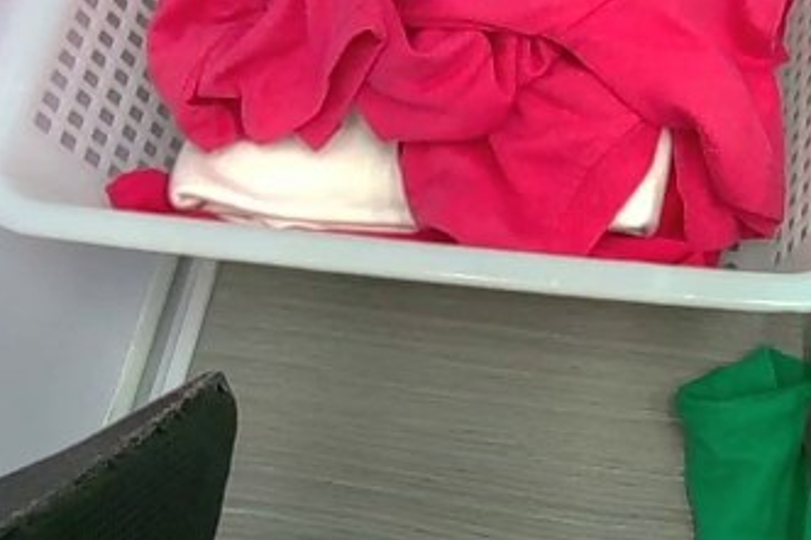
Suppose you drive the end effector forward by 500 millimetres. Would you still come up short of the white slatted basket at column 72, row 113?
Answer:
nope
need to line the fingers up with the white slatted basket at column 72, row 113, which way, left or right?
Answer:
left
